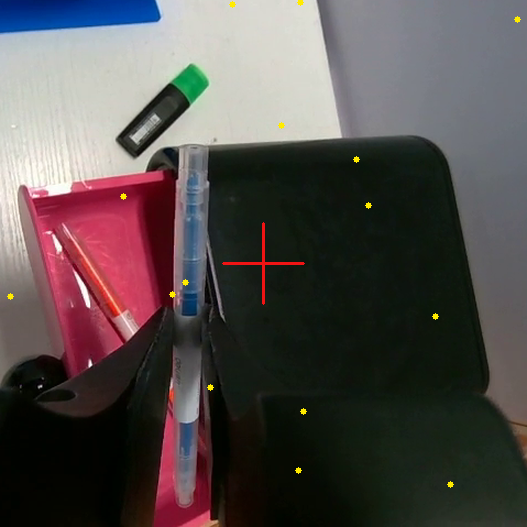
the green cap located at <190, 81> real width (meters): 0.025
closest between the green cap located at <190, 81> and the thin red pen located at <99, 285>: thin red pen
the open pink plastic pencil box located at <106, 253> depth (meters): 0.225
